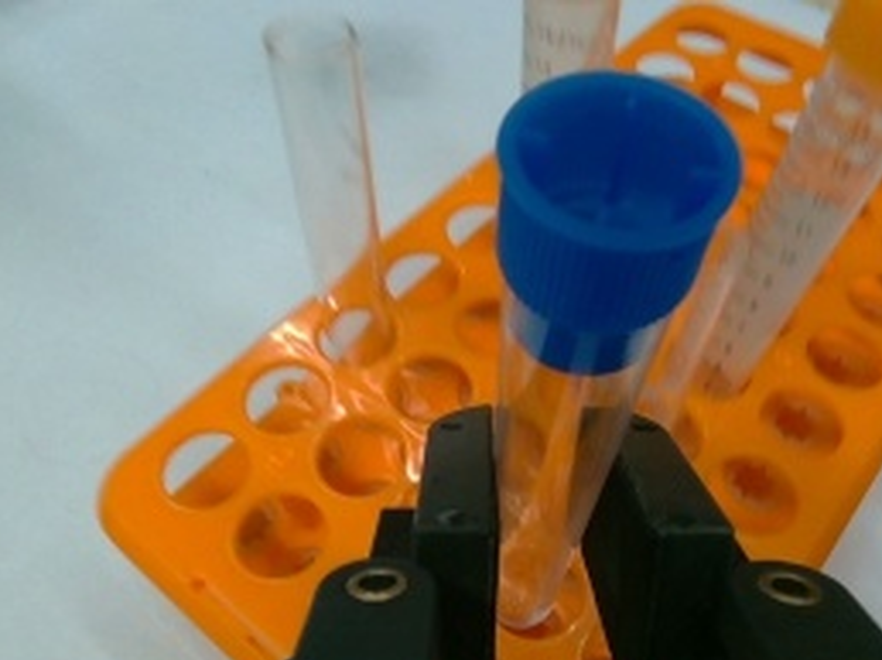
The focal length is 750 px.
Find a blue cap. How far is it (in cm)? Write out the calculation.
Pixel: (617, 155)
Edge pixels: (618, 73), (618, 367)
Size in the image = 367 - 73 = 294 px
True size ≈ 2.1 cm
Distance = focal length * true size / size in the image = 750 * 2.1 / 294 = 5.4 cm
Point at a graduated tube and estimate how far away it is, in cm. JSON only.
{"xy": [312, 42], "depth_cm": 11.9}
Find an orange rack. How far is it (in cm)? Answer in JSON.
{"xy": [244, 494], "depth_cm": 14.9}
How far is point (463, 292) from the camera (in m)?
0.178
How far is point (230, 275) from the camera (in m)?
0.242
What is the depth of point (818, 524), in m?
0.147
